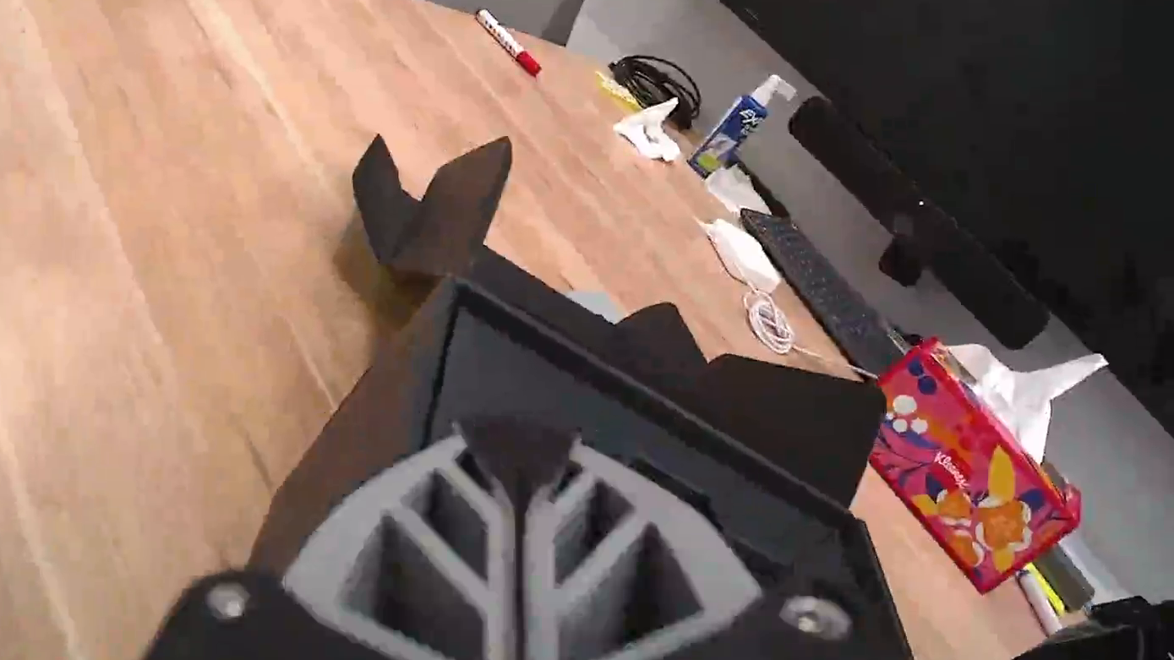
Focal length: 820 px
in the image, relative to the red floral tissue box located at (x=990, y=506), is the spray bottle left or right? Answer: Left.
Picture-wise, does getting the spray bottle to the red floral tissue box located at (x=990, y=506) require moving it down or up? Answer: Down.
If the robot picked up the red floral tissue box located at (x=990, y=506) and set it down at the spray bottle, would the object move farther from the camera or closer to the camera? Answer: Farther.
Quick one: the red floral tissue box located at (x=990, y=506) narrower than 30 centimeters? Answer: Yes.
